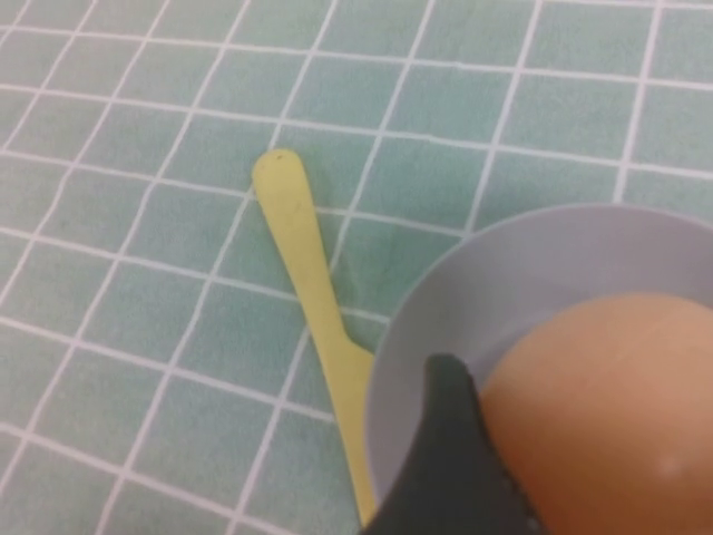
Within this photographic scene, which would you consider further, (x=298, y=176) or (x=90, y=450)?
(x=298, y=176)

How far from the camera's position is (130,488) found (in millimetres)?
237

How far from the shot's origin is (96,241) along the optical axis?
11.48 inches

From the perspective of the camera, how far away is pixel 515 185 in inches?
9.88

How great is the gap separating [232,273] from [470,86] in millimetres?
124

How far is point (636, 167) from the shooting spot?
9.52 inches

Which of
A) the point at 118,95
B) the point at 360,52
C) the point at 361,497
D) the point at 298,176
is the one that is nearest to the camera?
the point at 361,497

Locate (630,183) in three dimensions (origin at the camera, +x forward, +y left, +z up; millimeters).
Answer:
(240, -100, 32)

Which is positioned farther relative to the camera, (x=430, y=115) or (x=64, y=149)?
(x=64, y=149)

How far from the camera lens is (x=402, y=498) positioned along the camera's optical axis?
0.229 ft

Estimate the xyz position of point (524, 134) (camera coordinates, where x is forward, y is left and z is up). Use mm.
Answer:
(260, -68, 54)

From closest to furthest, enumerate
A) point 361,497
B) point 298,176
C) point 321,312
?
point 361,497 → point 321,312 → point 298,176

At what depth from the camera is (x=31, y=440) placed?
0.256 meters

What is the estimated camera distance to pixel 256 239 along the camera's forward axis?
26.9 cm

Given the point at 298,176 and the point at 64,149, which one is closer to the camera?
the point at 298,176

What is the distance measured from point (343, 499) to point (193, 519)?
0.171 feet

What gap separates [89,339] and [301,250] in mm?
93

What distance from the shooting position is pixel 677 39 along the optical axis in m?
0.264

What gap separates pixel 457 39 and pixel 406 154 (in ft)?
0.202

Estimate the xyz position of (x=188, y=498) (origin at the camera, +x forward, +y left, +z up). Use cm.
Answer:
(22.9, 5.4, -7.6)

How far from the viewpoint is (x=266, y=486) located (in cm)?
22.4

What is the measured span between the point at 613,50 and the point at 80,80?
0.825 feet

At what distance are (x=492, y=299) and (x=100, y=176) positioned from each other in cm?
19.3
